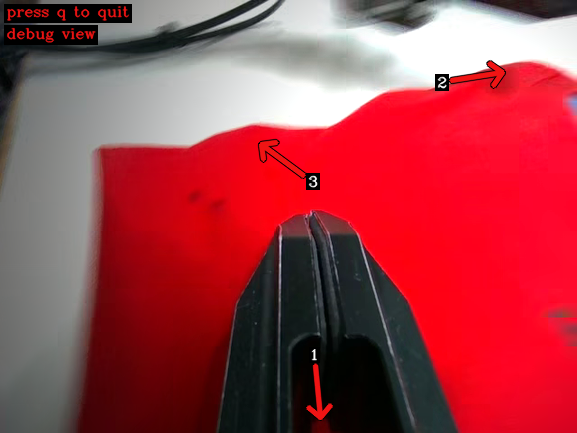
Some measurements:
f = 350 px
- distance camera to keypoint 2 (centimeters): 17
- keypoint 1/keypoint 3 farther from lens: keypoint 3
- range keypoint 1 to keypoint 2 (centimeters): 18
